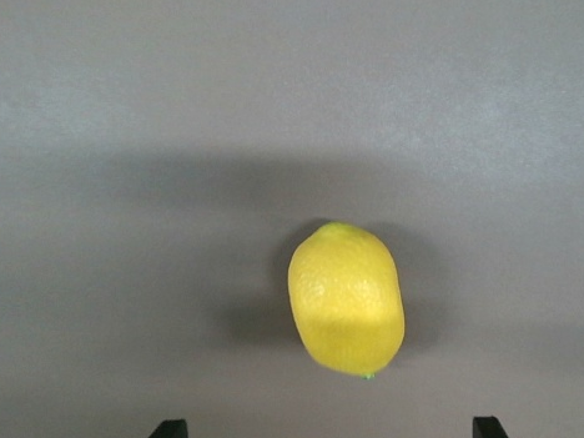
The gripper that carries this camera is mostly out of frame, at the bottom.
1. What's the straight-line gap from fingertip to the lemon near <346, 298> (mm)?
89mm
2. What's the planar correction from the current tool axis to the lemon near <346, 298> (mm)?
3mm right and 25mm up
